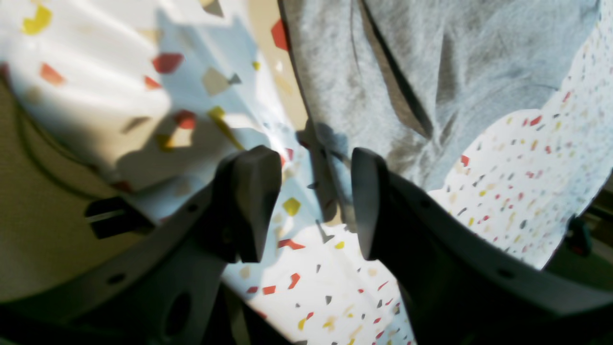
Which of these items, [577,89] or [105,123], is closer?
[105,123]

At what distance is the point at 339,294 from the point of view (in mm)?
225

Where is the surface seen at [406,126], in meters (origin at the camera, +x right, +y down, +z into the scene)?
(0.071, -0.033, 0.186)

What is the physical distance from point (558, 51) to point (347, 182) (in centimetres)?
24.0

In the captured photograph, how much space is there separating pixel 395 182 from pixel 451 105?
0.490ft

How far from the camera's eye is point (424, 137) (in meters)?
0.195

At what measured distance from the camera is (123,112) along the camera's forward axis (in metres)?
0.108

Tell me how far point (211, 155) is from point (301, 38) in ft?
0.242

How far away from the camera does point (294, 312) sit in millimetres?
206

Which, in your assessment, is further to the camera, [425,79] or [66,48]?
[425,79]

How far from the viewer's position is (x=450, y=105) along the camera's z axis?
20.0cm

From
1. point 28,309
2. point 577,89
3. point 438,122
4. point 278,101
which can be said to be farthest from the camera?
point 577,89

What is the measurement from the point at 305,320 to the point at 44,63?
22.4 centimetres

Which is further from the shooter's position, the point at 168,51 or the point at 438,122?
the point at 438,122

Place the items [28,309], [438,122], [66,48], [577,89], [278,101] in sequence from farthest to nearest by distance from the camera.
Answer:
[577,89] → [438,122] → [278,101] → [66,48] → [28,309]

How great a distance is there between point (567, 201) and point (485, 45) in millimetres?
373

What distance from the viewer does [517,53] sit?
20.8 centimetres

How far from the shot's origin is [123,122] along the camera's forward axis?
110mm

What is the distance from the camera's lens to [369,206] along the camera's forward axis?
0.092 meters

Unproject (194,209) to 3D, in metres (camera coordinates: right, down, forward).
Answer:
(-0.035, 0.011, 0.082)

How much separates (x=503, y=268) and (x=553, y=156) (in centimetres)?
37.9

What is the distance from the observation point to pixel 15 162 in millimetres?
98

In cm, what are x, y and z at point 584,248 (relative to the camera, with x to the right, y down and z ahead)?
(48.2, 13.1, 44.7)
